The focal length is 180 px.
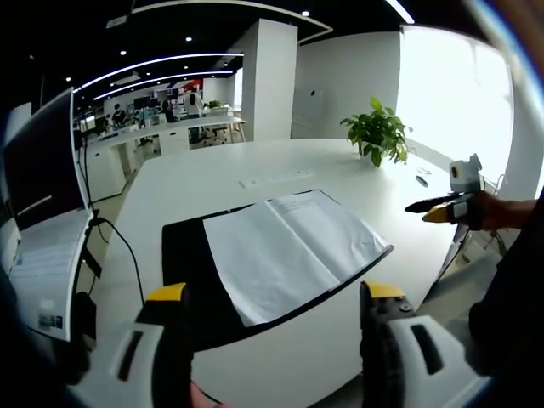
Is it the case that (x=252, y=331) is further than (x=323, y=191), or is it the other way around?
(x=323, y=191)

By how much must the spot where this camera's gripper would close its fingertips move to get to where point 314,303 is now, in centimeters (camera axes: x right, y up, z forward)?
(6.2, -10.5, 14.5)

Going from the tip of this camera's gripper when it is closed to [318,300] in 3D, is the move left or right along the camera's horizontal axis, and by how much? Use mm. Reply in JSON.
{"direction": "right", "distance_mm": 70}

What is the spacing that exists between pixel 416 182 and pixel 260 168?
0.850 m

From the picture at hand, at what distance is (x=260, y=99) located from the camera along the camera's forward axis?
2.521 m

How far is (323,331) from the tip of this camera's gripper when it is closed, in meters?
0.182

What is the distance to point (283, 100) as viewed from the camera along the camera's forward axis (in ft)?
8.880

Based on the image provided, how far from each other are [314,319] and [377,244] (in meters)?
0.226

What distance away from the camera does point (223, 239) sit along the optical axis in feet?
1.241

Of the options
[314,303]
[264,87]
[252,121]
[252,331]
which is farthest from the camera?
[252,121]

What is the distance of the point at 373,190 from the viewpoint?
0.618 m

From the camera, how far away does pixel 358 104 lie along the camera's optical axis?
231.5 centimetres

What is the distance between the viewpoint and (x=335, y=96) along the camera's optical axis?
102.91 inches

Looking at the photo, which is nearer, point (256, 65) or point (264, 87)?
point (256, 65)

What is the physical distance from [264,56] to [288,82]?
64.1 cm

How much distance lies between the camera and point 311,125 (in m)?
3.323

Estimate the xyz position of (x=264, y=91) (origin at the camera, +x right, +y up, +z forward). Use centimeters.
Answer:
(-15.5, 181.8, 247.4)

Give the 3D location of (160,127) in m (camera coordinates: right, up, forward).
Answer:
(-1.805, 1.223, 2.224)

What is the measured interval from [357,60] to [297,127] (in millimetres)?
1970

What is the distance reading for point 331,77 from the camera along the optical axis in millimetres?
2534

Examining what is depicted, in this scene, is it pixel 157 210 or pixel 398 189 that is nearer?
pixel 157 210

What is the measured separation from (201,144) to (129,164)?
76.43 inches

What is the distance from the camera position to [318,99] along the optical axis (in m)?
2.887

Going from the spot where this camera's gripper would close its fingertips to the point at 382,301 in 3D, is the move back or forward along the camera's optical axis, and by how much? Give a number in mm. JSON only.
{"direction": "back", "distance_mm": 42}

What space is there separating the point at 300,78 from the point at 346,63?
1240 mm

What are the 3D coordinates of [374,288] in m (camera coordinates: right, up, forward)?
(0.060, -0.051, 0.087)

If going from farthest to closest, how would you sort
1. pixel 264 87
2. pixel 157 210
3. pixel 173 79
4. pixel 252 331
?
pixel 173 79 → pixel 264 87 → pixel 157 210 → pixel 252 331
